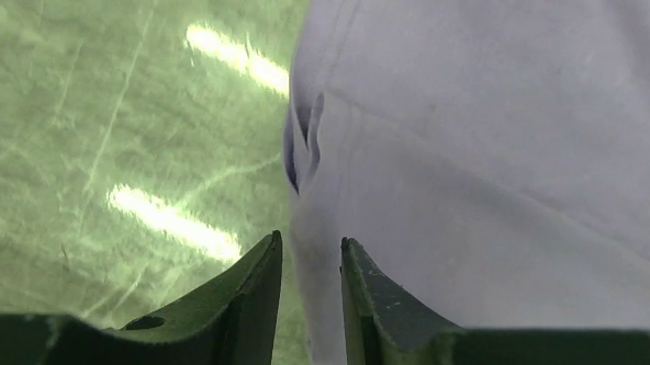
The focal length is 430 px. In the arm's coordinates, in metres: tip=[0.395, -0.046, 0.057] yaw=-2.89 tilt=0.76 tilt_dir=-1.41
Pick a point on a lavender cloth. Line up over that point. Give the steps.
Lavender cloth: at (484, 125)
Spot straight below the gripper: (307, 222)
Error right in the picture ≈ 0.078 m
Error up in the picture ≈ 0.044 m
Picture right, in the arm's axes = (cos(yaw), sin(yaw)) = (cos(-2.89), sin(-2.89)) = (-0.969, -0.249)
Picture up, in the arm's axes = (-sin(yaw), cos(yaw)) = (0.249, -0.969)
Move = error right × picture right + error up × picture up = 0.078 × (-0.969, -0.249) + 0.044 × (0.249, -0.969) = (-0.065, -0.062) m
Goal = tip + move = (0.395, -0.046) + (-0.065, -0.062) = (0.330, -0.108) m
Length of the move = √((-0.065)² + (-0.062)²) = 0.090 m
Already lined up (within 0.02 m)? 0.090 ≥ 0.02, so no
